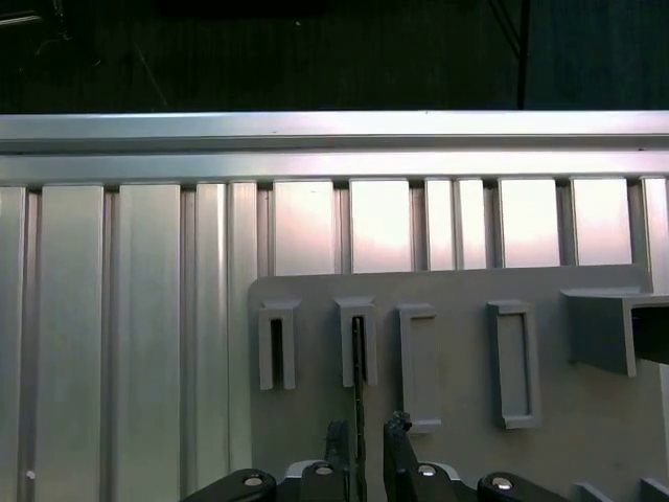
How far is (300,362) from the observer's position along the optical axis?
20.3 centimetres

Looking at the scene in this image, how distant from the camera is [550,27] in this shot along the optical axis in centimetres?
106.6

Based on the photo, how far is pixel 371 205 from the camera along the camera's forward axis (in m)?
0.215

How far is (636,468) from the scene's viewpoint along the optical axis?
0.674 ft

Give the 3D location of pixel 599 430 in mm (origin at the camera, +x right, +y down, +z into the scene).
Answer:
(134, 87, 206)

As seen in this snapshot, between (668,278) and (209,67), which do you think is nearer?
(668,278)

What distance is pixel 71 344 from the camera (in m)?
0.205

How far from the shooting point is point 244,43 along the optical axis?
1.023m

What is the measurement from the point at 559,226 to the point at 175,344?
211 millimetres

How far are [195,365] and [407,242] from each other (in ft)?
0.408

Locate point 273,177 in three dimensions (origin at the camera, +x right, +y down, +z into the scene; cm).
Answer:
(-3.1, -4.1, 21.5)

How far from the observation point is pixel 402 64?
3.401 feet

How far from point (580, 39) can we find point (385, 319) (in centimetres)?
121.8

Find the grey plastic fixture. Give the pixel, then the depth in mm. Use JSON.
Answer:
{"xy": [460, 429], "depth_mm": 203}

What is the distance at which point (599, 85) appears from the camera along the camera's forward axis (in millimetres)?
1055

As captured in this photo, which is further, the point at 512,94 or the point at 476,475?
the point at 512,94

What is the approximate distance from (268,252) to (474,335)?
0.112m

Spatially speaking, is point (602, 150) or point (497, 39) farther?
point (497, 39)
